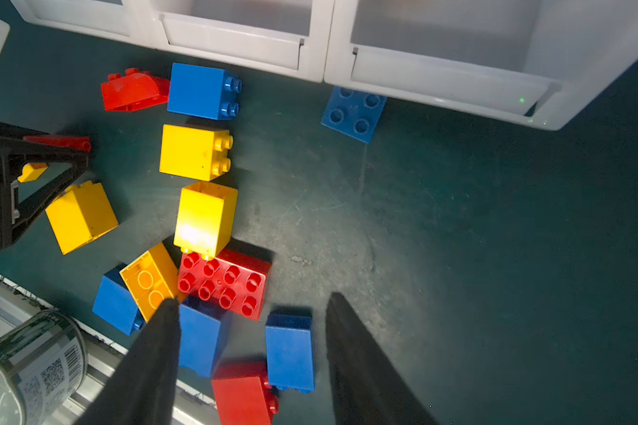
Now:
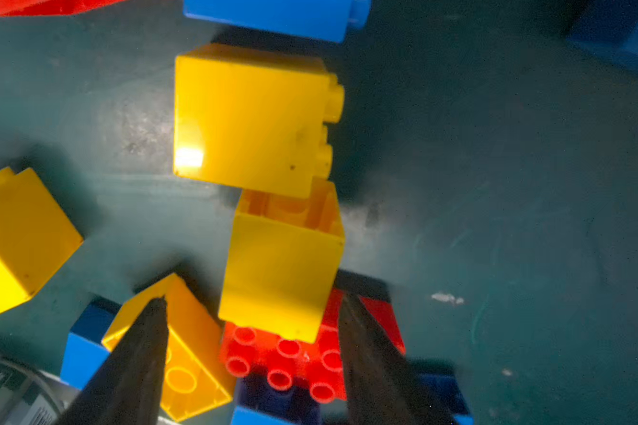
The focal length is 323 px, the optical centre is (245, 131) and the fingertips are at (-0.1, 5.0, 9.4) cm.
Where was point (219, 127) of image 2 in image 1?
[176, 151]
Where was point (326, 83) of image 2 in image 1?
[213, 133]
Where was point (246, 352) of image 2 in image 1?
[189, 277]
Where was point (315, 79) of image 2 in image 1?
[209, 132]
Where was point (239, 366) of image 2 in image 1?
[185, 285]
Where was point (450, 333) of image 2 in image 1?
[304, 281]
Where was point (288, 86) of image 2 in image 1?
[200, 135]
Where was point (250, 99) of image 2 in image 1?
[187, 140]
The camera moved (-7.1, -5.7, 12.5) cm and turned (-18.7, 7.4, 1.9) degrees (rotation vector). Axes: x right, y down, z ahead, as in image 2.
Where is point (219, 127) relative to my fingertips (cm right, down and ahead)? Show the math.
Same point in image 1: (176, 151)
Lens distortion: small
Without the rotation = (176, 151) rotated by (18.7, -7.4, -1.9) degrees = (126, 45)
Shift in x = 126 - 219 = -93 px
Pixels from centre = 126 - 245 = -119 px
Depth = (focal length * move right - pixels from centre * move ahead) / shift = (323 * (-7.1) - (-119) * 12.5) / (-93) = (-2293.3 - (-1487.5)) / (-93) = -805.8 / (-93) = 8.7 cm
Right of the camera = (x - centre x) * depth / focal length = (219 - 245) * 8.7 / 323 = -0.7 cm
Down from the camera = (y - centre y) * depth / focal length = (127 - 131) * 8.7 / 323 = -0.1 cm
Offset = (right, down, depth) - fingertips = (-0.7, -0.1, 8.7) - (-0.1, 5.0, 9.4) = (-0.6, -5.1, -0.7) cm
If I closed now, would that point be between the fingertips? no
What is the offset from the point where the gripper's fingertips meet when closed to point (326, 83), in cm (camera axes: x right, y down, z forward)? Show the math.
Same point in image 1: (213, 133)
Lens distortion: small
Without the rotation = (213, 133) rotated by (18.7, -7.4, -1.9) degrees = (165, 24)
Shift in x = 165 - 326 = -161 px
Pixels from centre = 165 - 245 = -80 px
Depth = (focal length * move right - pixels from centre * move ahead) / shift = (323 * (-7.1) - (-80) * 12.5) / (-161) = (-2293.3 - (-1000)) / (-161) = -1293.3 / (-161) = 8.0 cm
Right of the camera = (x - centre x) * depth / focal length = (326 - 245) * 8.0 / 323 = 2.0 cm
Down from the camera = (y - centre y) * depth / focal length = (83 - 131) * 8.0 / 323 = -1.2 cm
Offset = (right, down, depth) - fingertips = (2.0, -1.2, 8.0) - (-0.1, 5.0, 9.4) = (2.1, -6.2, -1.4) cm
If I closed now, would that point be between the fingertips? no
